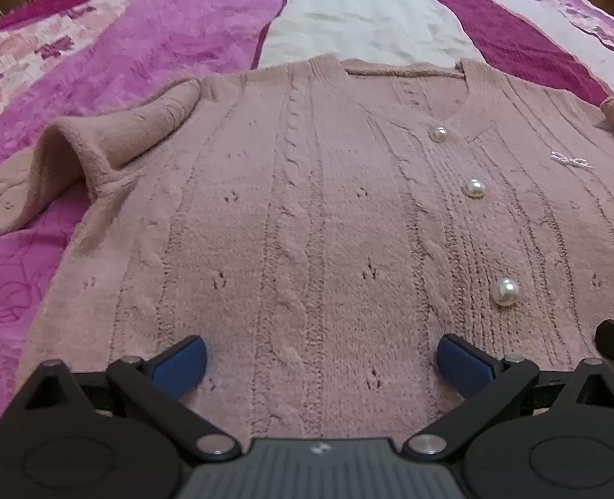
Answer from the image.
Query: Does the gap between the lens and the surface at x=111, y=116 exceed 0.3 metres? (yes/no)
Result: no
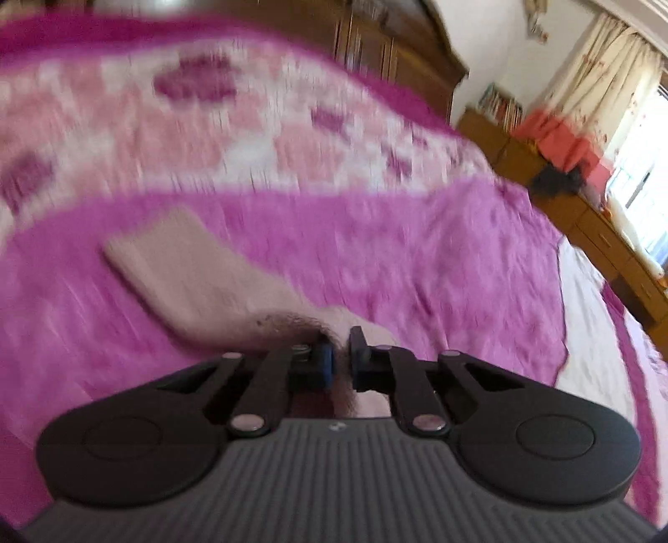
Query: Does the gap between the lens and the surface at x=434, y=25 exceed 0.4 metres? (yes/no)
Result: yes
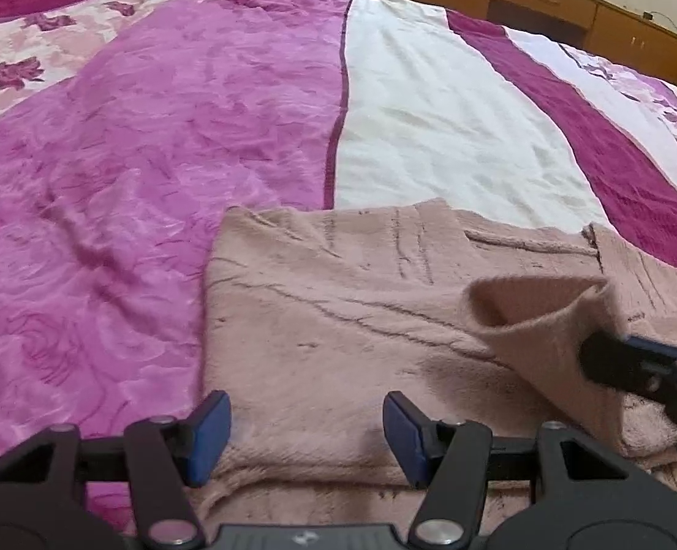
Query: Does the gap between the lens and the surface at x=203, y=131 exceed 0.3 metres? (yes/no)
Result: yes
